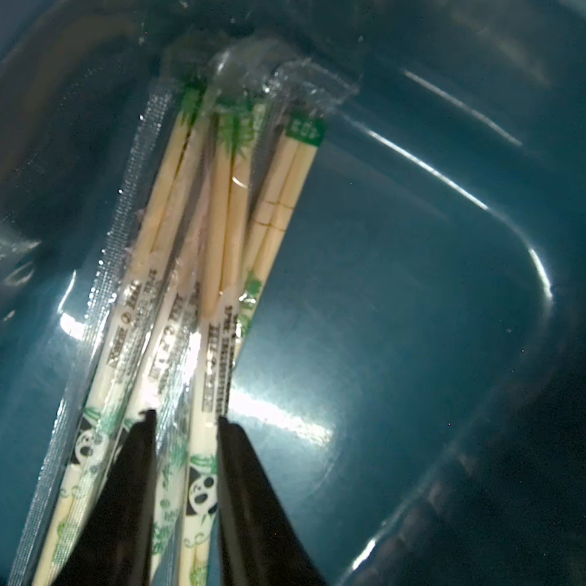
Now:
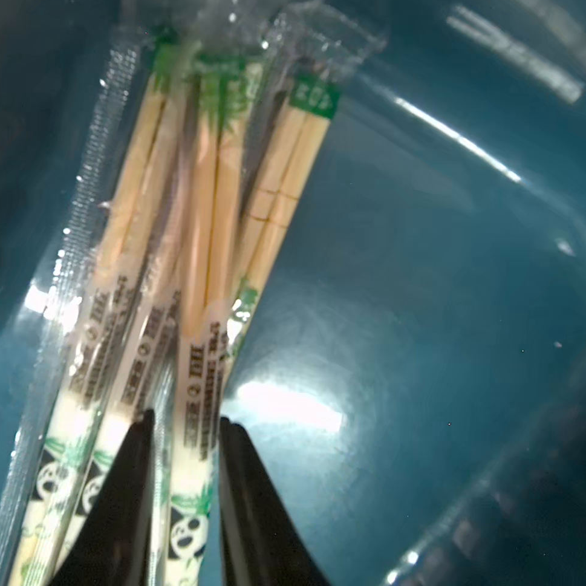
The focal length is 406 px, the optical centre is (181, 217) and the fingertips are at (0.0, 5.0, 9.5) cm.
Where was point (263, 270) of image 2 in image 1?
[266, 265]
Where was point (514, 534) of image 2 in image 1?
[477, 491]
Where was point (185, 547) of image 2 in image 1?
[201, 503]
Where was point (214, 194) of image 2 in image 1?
[228, 202]
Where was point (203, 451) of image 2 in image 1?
[217, 416]
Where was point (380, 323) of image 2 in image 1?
[362, 311]
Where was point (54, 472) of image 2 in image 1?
[90, 438]
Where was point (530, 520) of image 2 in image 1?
[489, 477]
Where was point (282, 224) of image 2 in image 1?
[281, 228]
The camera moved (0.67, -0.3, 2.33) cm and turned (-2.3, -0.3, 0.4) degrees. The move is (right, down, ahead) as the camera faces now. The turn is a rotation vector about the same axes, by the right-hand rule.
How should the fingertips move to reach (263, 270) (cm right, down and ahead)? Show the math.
In image 1: (266, 265)
Lens distortion: small
Corrected for the turn = (266, 265) rotated by (2.3, 0.3, -0.4) degrees = (268, 248)
Shift in y = 248 - 270 = -22 px
Pixels from centre = 248 - 217 = 31 px
Depth = (focal length * move down - pixels from centre * move ahead) / shift = (406 * (-0.3) - 31 * 2.33) / (-22) = (-121.8 - 72.23) / (-22) = -194.03 / (-22) = 8.8 cm
Right of the camera = (x - centre x) * depth / focal length = (263 - 181) * 8.8 / 406 = 1.8 cm
Down from the camera = (y - centre y) * depth / focal length = (270 - 217) * 8.8 / 406 = 1.1 cm
From the fingertips = (right, down, depth) - fingertips = (1.8, 1.1, 8.8) - (0.0, 5.0, 9.5) = (1.8, -3.9, -0.7) cm
If I closed now, would that point be between the fingertips? no
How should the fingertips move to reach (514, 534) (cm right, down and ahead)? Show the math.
In image 1: (477, 491)
Lens distortion: small
Corrected for the turn = (477, 491) rotated by (2.3, 0.3, -0.4) degrees = (474, 467)
Shift in y = 467 - 534 = -67 px
Pixels from centre = 467 - 217 = 250 px
Depth = (focal length * move down - pixels from centre * move ahead) / shift = (406 * (-0.3) - 250 * 2.33) / (-67) = (-121.8 - 582.5) / (-67) = -704.3 / (-67) = 10.5 cm
Right of the camera ≈ 8.7 cm
Down from the camera ≈ 7.7 cm
From the fingertips = (right, down, depth) - fingertips = (8.7, 7.7, 10.5) - (0.0, 5.0, 9.5) = (8.7, 2.7, 1.0) cm
If I closed now, would that point be between the fingertips? no
